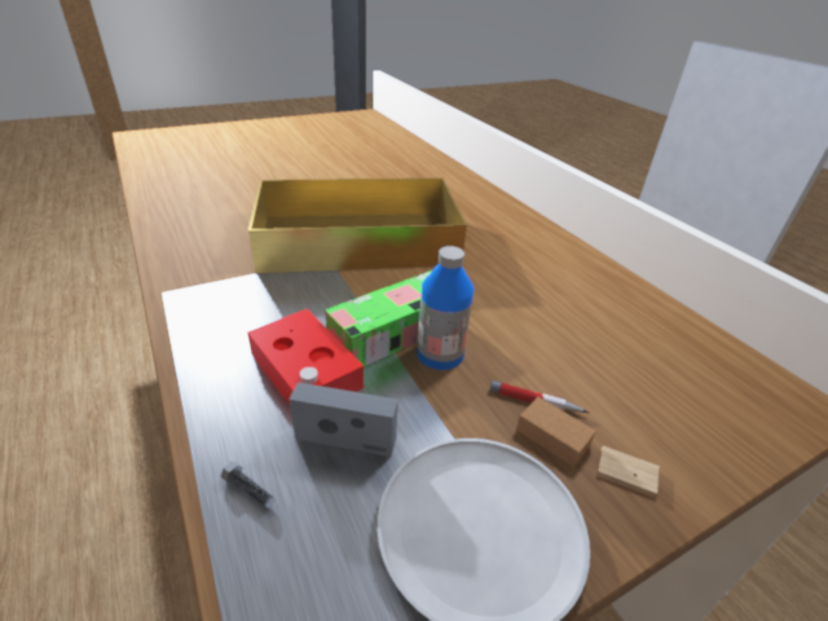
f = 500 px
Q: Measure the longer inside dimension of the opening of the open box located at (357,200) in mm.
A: 346
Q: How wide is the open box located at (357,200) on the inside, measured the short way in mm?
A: 197
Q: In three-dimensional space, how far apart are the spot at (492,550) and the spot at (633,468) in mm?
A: 190
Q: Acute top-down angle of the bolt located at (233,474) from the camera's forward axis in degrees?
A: 57
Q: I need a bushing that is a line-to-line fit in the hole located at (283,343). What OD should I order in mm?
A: 26
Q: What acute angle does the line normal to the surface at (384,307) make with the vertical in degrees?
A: 0
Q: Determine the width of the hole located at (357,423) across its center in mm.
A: 16
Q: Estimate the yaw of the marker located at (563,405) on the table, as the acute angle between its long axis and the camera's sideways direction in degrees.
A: 19
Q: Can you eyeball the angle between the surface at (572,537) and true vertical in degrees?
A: 65
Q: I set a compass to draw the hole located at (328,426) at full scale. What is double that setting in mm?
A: 23
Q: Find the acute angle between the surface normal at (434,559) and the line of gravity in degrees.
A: 0
